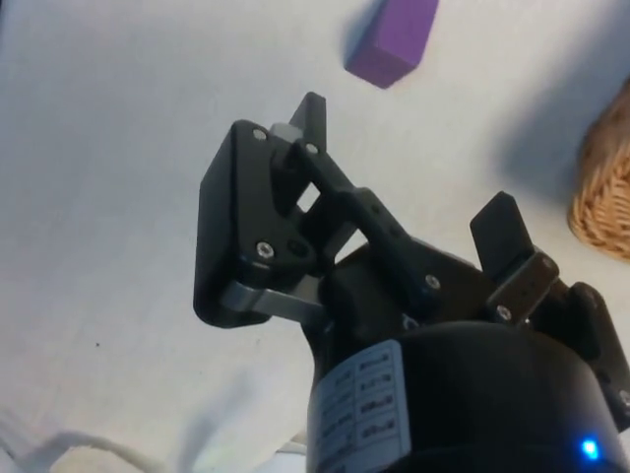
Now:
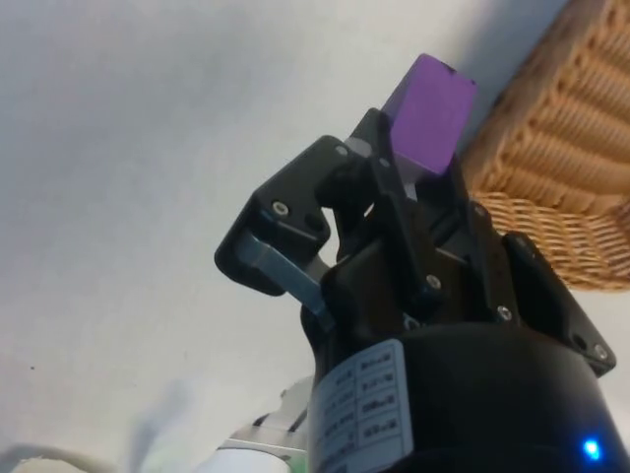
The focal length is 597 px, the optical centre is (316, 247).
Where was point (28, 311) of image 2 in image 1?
[104, 280]
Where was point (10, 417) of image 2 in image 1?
[65, 399]
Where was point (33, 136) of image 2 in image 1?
[144, 80]
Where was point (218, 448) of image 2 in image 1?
[277, 451]
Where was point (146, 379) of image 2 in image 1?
[213, 366]
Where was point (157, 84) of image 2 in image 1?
[282, 29]
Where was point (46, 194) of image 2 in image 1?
[147, 148]
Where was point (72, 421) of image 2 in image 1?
[129, 408]
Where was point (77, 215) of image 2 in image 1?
[174, 173]
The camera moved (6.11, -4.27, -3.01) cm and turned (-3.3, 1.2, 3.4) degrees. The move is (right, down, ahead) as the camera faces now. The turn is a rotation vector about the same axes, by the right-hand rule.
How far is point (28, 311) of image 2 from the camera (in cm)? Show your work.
Same point in image 1: (104, 280)
Lens distortion: small
With the camera's turn undone = (104, 280) rotated by (3.3, -1.2, -3.4) degrees = (92, 259)
Shift in x = 92 - 28 = 64 px
Pixels from centre = 92 - 316 = -224 px
Depth = (focal length × move right - pixels from centre × move ahead) / shift = (597 × 6.11 - (-224) × (-3.01)) / 64 = (3647.67 - 674.24) / 64 = 2973.43 / 64 = 46.5 cm
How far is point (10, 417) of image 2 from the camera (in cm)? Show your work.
Same point in image 1: (65, 399)
Lens distortion: small
With the camera's turn undone = (65, 399) rotated by (3.3, -1.2, -3.4) degrees = (62, 379)
Shift in x = 62 - 10 = 52 px
Pixels from centre = 62 - 316 = -254 px
Depth = (focal length × move right - pixels from centre × move ahead) / shift = (597 × 6.11 - (-254) × (-3.01)) / 52 = (3647.67 - 764.54) / 52 = 2883.13 / 52 = 55.4 cm
